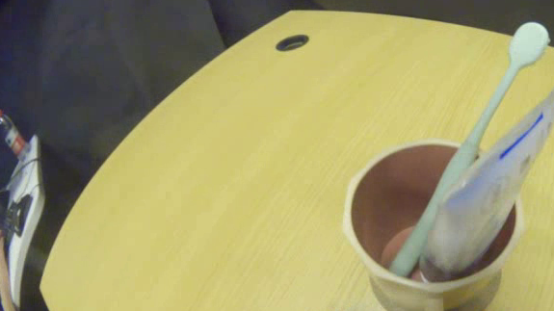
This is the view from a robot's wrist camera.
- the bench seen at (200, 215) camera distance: 31.9 cm
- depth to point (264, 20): 68.3 cm
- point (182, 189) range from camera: 36.5 cm
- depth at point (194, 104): 49.7 cm
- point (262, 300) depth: 22.6 cm
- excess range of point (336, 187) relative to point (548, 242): 11.4 cm
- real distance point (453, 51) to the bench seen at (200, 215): 39.6 cm
